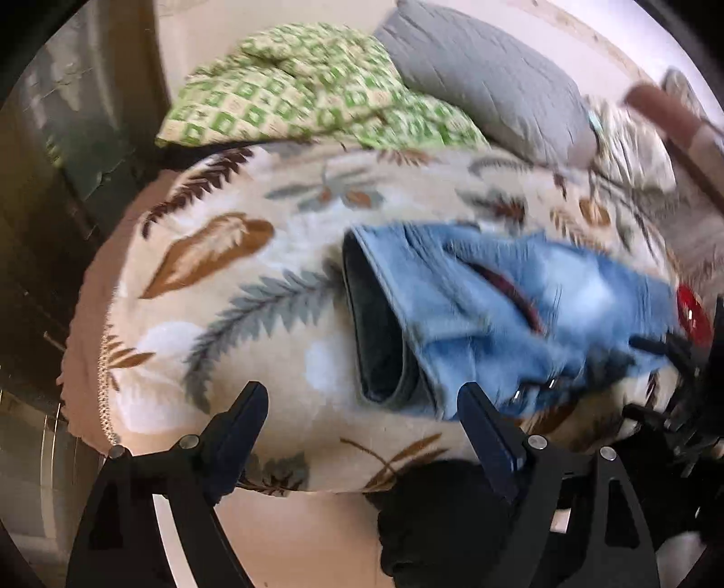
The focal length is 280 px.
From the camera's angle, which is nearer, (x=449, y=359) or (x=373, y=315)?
(x=449, y=359)

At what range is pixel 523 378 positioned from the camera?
0.178m

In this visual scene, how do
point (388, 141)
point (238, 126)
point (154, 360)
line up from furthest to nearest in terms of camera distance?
1. point (388, 141)
2. point (238, 126)
3. point (154, 360)

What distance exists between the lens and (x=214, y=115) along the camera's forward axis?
0.344 metres

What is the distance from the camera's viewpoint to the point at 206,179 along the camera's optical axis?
0.339 m

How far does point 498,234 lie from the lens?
1.107ft

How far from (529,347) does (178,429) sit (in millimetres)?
296

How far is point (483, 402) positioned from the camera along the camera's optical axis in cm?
9.0

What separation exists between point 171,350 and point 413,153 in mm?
480

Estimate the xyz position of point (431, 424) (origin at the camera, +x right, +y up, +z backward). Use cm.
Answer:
(5.8, -9.3, -21.0)

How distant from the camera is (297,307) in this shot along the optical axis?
9.76 inches

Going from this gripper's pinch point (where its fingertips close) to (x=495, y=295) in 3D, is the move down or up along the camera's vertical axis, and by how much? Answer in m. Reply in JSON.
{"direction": "up", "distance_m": 0.047}

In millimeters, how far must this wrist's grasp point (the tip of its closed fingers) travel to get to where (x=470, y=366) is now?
85

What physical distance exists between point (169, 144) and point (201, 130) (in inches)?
3.00

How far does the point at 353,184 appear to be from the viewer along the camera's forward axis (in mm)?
370

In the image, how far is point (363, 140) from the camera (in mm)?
423

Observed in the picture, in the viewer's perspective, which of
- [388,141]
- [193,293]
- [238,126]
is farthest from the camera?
[388,141]

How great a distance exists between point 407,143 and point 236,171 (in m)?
0.310

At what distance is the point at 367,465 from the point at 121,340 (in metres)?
0.264

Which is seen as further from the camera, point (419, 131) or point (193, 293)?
point (419, 131)

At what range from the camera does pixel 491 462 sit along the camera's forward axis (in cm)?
7.4

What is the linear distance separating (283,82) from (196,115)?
170mm

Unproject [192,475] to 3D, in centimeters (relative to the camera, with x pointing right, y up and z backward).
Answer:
(-4.4, -4.3, -5.4)

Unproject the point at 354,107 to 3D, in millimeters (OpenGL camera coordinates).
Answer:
(-11, 351, -388)

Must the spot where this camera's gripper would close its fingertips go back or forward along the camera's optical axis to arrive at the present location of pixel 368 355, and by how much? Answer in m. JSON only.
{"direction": "forward", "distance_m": 0.086}

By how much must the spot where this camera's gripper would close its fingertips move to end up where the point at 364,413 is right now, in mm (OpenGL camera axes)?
(3, -46, -80)
